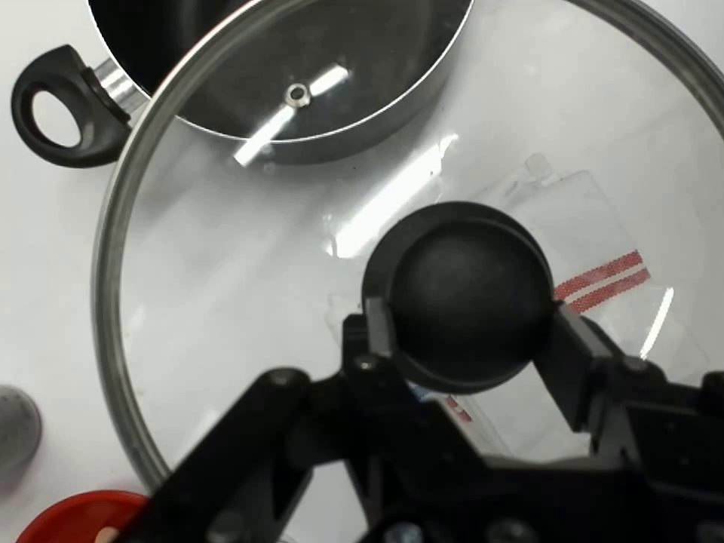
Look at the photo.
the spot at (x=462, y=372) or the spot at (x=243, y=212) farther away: the spot at (x=243, y=212)
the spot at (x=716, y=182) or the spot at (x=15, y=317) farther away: the spot at (x=15, y=317)
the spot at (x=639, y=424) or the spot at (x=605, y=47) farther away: the spot at (x=605, y=47)
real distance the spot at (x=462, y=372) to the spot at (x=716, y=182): 349 mm
